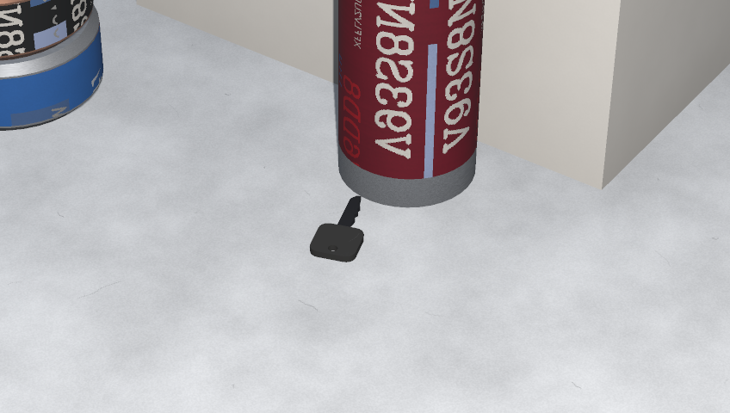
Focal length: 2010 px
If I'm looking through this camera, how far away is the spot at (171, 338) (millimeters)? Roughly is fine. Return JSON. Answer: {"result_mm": 784}
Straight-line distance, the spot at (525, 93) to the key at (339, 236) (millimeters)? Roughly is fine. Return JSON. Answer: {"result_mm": 104}
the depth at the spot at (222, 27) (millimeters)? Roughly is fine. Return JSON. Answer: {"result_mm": 953}
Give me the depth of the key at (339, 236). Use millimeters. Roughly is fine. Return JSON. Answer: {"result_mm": 831}
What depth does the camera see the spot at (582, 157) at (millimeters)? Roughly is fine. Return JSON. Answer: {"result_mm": 860}
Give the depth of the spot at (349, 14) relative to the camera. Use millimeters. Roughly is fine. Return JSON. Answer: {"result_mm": 810}
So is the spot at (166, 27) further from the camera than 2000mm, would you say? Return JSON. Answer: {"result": false}
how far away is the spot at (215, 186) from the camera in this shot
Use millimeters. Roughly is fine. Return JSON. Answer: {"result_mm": 863}
